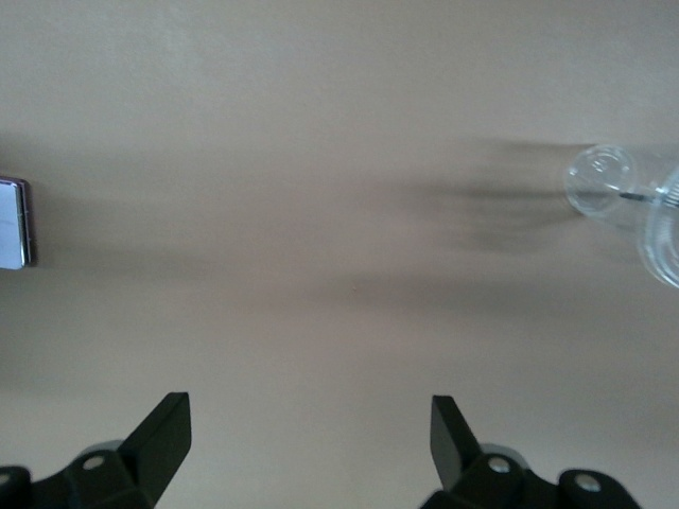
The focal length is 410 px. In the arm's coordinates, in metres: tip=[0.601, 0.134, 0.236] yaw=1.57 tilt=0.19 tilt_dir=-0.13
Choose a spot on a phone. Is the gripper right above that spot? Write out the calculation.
Phone: pixel (15, 214)
Spot straight below the gripper: (334, 242)
Error right in the image ≈ -0.291 m
Error up in the image ≈ 0.032 m
Image right, in the arm's axes = (cos(yaw), sin(yaw)) = (cos(1.57), sin(1.57)) = (0.001, 1.000)
Image up, in the arm's axes = (-sin(yaw), cos(yaw)) = (-1.000, 0.001)
Move = error right × image right + error up × image up = -0.291 × (0.001, 1.000) + 0.032 × (-1.000, 0.001) = (-0.032, -0.291) m
Target = tip + move = (0.601, 0.134) + (-0.032, -0.291) = (0.569, -0.157) m
Length of the move = √((-0.032)² + (-0.291)²) = 0.293 m
Lined up (within 0.02 m)? 0.293 ≥ 0.02, so no
